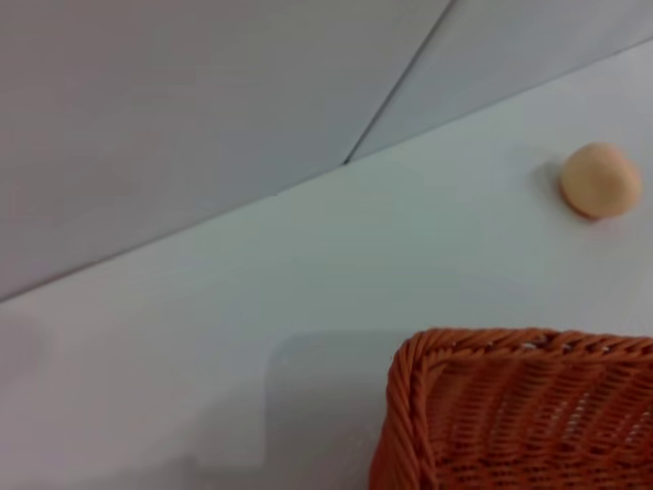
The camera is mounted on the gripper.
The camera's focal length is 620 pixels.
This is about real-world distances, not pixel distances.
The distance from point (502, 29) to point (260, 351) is 9.8 inches.
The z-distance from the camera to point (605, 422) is 14.0 inches.
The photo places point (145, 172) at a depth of 10.9 inches.
